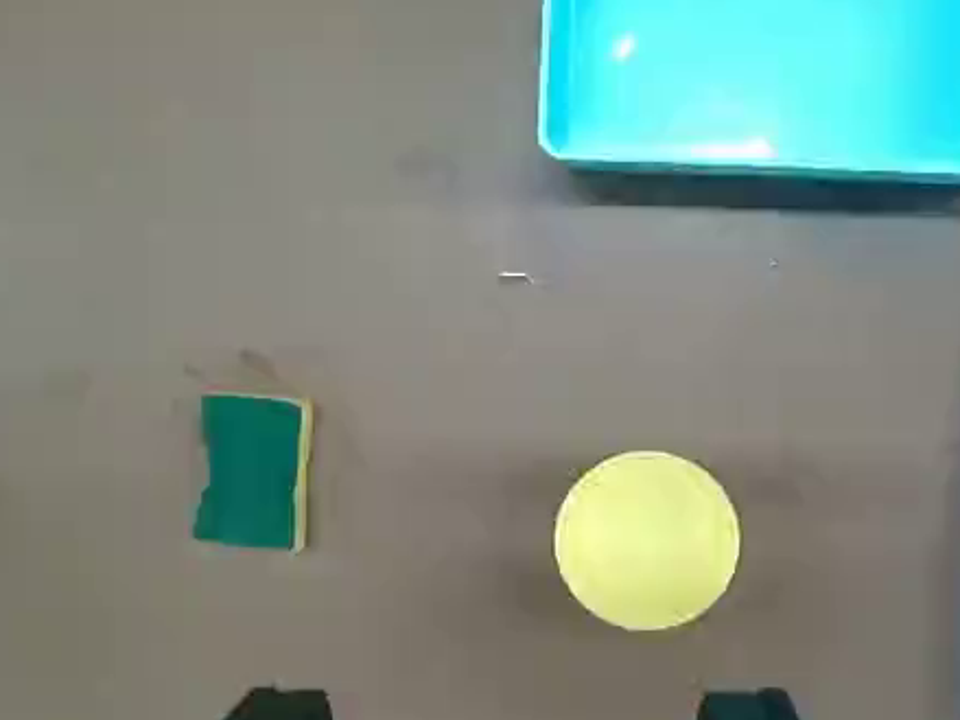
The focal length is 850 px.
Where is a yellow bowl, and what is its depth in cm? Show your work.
Pixel: (648, 526)
Edge pixels: (556, 540), (738, 540)
Size in the image = 738 - 556 = 182 px
Real size ≈ 11.6 cm
Distance from the camera = focal length · real size / size in the image = 850 · 11.6 / 182 = 54.2 cm
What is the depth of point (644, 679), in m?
0.605
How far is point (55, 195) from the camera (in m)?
0.563
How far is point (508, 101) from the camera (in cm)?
54.2
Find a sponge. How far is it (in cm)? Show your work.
Pixel: (254, 434)
Edge pixels: (248, 545), (258, 396)
Size in the image = √((258 - 248)² + (545 - 396)²) = 149 px
Real size ≈ 10.6 cm
Distance from the camera = focal length · real size / size in the image = 850 · 10.6 / 149 = 60.5 cm
